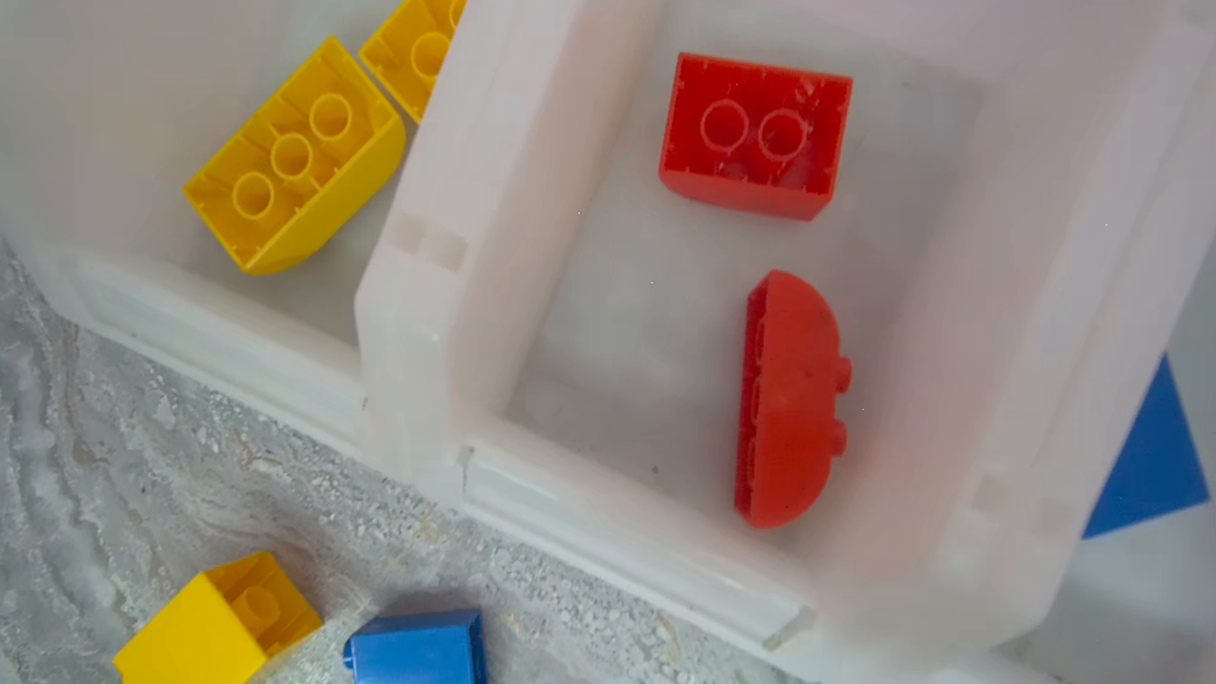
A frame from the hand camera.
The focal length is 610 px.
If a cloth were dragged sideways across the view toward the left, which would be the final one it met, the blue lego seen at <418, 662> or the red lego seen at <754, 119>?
the blue lego

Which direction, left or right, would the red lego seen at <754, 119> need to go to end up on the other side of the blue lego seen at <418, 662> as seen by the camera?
left

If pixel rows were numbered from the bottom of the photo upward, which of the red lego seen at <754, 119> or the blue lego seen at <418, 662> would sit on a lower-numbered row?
the blue lego

